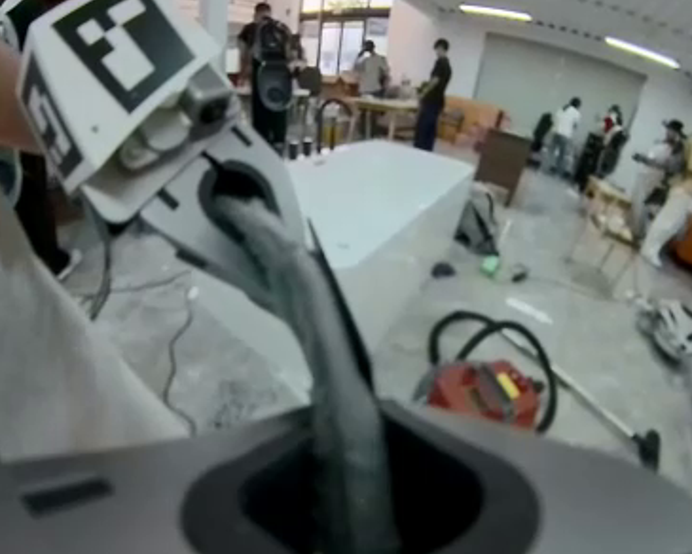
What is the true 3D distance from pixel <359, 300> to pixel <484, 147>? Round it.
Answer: roughly 2.6 meters
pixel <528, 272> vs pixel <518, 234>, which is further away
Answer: Pixel <518, 234> is further.
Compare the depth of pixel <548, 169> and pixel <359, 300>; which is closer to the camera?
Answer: The closer one is pixel <359, 300>.
